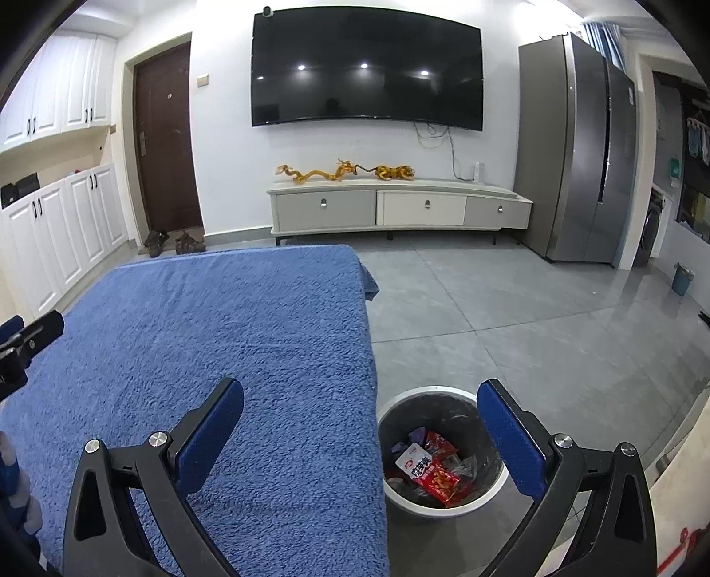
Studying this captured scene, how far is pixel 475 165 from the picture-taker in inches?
67.59

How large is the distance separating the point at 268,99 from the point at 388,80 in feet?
2.491

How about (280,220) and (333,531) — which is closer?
(333,531)

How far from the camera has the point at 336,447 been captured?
0.194m

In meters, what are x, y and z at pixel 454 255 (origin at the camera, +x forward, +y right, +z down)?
(1.630, 0.583, -0.293)

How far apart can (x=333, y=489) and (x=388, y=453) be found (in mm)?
345

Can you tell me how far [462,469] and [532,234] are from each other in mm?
1884

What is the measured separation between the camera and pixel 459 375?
2.738 feet

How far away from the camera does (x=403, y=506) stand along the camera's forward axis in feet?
0.987

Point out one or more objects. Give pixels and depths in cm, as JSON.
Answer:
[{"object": "bin", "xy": [497, 482], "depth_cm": 31.3}]

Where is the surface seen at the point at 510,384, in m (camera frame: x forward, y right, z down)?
(0.786, 0.496, 0.271)

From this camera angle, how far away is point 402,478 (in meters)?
0.445

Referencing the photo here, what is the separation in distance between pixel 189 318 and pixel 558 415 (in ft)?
3.257

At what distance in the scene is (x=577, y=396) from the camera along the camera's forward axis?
702mm

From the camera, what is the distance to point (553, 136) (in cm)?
124.5

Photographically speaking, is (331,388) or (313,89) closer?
(331,388)

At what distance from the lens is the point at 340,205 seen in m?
1.536

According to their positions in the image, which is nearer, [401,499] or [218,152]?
[401,499]
